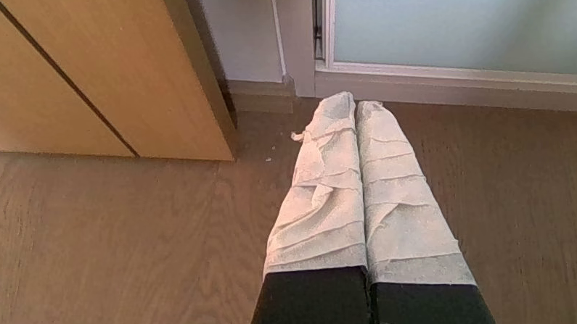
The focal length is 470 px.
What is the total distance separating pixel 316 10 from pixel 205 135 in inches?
8.94

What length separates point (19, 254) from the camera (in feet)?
2.367

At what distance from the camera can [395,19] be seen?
636 millimetres

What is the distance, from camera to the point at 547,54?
0.667m

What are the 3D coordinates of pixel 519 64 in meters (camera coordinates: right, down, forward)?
(0.353, -0.148, 0.698)

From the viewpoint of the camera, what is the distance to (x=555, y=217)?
709mm

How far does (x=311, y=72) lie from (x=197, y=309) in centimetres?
38.8

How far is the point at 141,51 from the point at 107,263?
1.220 feet

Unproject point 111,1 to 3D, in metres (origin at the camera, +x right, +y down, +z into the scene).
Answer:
(-0.148, -0.135, 0.394)

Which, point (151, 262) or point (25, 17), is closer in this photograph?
point (25, 17)

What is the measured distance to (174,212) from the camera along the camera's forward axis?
0.734 meters

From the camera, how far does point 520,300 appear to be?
66.8 cm

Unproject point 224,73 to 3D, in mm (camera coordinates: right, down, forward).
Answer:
(-96, -136, 724)

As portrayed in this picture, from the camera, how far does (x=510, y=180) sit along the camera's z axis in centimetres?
73.5

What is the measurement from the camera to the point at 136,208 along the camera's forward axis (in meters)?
0.739

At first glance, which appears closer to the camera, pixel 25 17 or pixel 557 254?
pixel 25 17

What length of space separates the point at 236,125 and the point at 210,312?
0.294m

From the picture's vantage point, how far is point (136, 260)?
2.319ft

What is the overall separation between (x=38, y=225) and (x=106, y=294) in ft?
0.521

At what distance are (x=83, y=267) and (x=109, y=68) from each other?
0.343 metres
